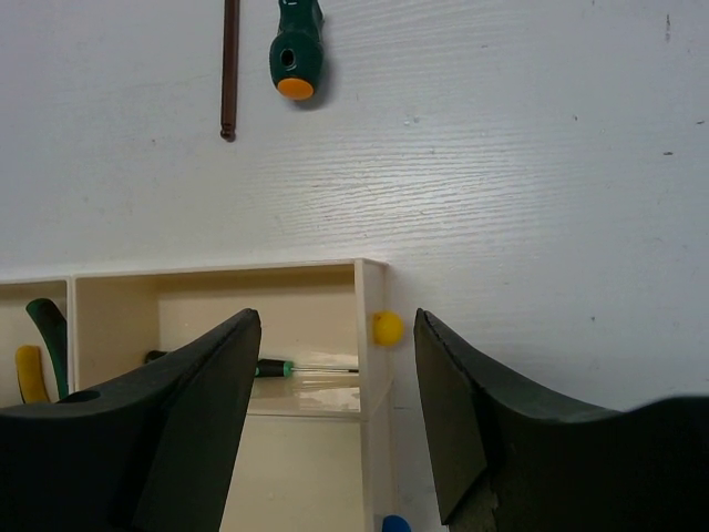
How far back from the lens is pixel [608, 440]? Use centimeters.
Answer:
4.3 centimeters.
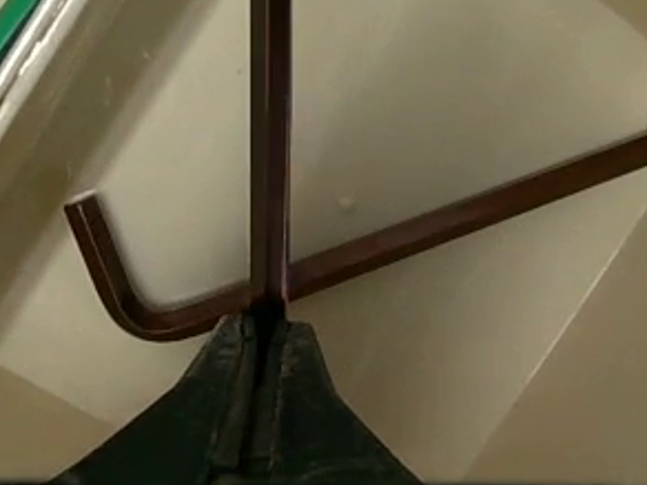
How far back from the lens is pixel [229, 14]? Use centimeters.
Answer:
20.3 centimeters.
